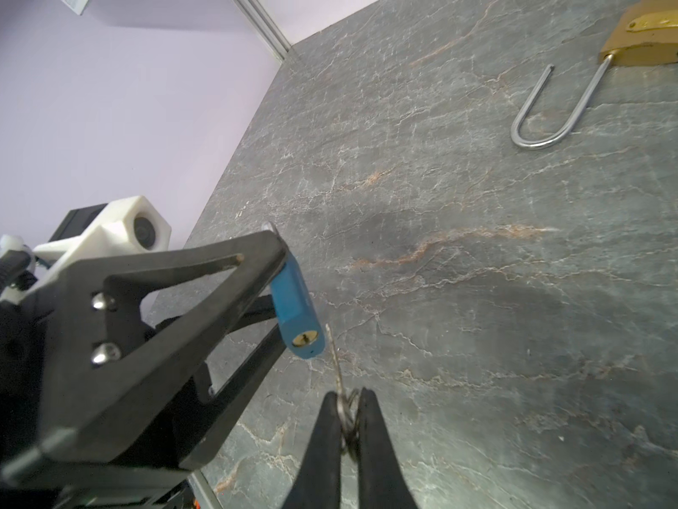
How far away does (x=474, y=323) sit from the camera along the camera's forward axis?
0.672ft

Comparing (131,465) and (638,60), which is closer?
(131,465)

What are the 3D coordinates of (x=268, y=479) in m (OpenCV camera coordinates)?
(-0.061, 0.184, 0.259)

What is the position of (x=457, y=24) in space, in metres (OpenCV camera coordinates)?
(0.149, -0.271, 0.345)

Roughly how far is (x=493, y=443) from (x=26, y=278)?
27.0cm

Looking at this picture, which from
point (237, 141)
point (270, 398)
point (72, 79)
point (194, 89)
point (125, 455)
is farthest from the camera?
point (237, 141)

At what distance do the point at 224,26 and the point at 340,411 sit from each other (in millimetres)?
795

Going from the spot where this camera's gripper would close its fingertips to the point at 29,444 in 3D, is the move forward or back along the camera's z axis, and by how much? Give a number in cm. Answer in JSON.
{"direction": "back", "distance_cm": 2.0}

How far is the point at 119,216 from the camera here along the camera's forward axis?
6.33 inches

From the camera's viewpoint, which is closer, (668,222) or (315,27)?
(668,222)

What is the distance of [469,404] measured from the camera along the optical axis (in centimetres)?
18.9

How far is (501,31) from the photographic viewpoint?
29.7cm

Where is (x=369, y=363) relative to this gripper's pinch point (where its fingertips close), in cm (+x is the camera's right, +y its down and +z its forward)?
(2.5, 3.8, 14.6)

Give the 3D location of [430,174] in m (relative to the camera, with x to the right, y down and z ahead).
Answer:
(0.091, -0.075, 0.280)

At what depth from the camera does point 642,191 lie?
0.570 ft

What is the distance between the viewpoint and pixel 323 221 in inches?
13.81

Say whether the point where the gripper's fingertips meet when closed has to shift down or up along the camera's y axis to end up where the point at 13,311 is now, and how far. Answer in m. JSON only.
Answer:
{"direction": "up", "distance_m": 0.029}

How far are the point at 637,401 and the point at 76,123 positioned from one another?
0.738 meters

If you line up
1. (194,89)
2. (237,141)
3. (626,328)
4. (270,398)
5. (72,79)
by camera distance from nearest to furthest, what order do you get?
(626,328) → (270,398) → (72,79) → (194,89) → (237,141)

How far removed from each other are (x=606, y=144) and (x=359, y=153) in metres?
0.237

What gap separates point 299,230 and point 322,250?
5.9cm

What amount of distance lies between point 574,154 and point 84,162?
2.236ft

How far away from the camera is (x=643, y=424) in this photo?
141mm

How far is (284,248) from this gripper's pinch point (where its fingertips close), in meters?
0.059

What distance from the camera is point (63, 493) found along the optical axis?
8.9 cm

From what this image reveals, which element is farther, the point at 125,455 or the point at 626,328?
the point at 626,328

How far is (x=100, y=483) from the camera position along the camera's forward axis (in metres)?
0.093
